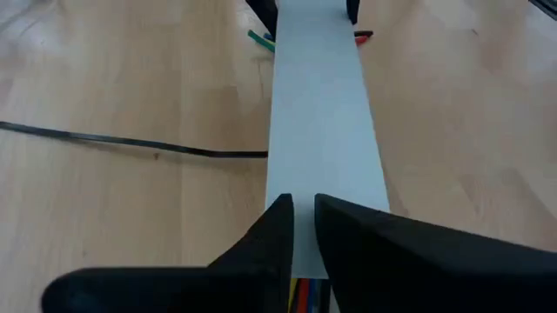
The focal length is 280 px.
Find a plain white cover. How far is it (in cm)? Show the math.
Location: (324, 153)
Opposite edges: (269, 145), (373, 125)
Span in pixels = √((373 − 269)² + (145 − 125)²) = 106 px
Actual span ≈ 4.8 cm
Depth = focal length × actual span ÷ span in pixels = 280 × 4.8 ÷ 106 = 12.7 cm
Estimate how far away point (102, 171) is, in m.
0.164
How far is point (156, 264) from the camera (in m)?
0.137
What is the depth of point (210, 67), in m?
0.214
